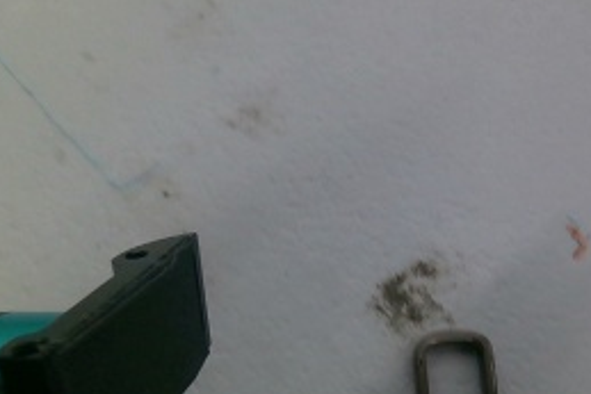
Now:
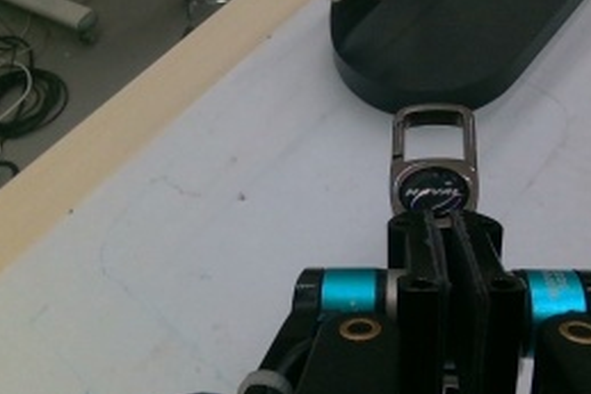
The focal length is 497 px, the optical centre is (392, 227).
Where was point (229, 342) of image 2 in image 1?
out of view
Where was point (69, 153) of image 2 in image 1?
out of view
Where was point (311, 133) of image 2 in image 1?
out of view
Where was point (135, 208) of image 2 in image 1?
out of view
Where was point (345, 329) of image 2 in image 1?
on the gripper
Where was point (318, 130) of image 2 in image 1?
out of view
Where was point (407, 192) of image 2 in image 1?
moved
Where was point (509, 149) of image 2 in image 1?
out of view
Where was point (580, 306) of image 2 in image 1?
on the gripper
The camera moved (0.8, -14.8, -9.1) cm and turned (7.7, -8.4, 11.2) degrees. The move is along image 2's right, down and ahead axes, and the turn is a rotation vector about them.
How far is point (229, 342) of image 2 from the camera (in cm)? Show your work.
Match in image 1: out of view, so can't triangulate
Depth: about 29.1 cm
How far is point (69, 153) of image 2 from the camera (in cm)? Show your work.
Match in image 1: out of view, so can't triangulate
Depth: about 39.1 cm
